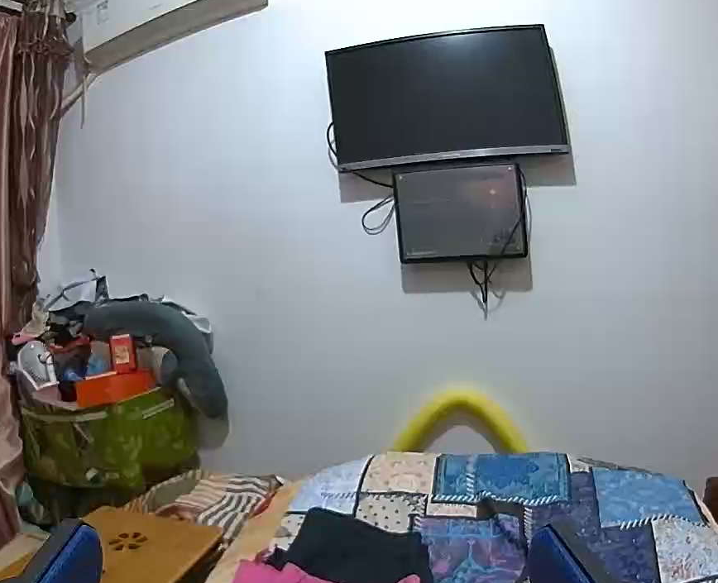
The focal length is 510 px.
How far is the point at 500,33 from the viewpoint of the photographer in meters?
1.429

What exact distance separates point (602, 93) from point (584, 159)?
239mm

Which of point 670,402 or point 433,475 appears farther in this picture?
point 670,402

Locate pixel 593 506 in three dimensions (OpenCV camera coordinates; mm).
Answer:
(385, 324, 706)

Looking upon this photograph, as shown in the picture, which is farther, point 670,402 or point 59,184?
point 59,184

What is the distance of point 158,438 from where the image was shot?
1601 mm

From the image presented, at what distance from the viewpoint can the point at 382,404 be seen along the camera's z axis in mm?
1674

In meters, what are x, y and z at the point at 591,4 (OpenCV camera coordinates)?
(0.782, -0.996, 1.398)

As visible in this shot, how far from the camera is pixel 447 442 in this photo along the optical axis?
1.606 m

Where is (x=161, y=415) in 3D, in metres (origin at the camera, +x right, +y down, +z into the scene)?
(-0.684, 0.417, 1.645)

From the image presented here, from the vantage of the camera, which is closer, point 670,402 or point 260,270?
point 670,402

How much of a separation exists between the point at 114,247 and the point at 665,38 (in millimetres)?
2214

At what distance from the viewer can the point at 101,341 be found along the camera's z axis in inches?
66.32

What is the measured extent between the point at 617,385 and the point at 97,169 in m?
2.153

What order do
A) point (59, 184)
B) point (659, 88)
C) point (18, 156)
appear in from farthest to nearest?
point (59, 184)
point (18, 156)
point (659, 88)

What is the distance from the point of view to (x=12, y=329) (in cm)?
169.1

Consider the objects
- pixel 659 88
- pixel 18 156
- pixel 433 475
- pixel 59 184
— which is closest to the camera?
pixel 433 475

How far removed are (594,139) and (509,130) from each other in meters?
0.281

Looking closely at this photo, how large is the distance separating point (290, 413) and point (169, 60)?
58.46 inches

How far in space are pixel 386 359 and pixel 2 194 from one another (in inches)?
65.14

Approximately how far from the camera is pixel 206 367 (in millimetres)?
1746

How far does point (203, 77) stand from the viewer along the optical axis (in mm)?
1794

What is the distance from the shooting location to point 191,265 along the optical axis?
72.57 inches
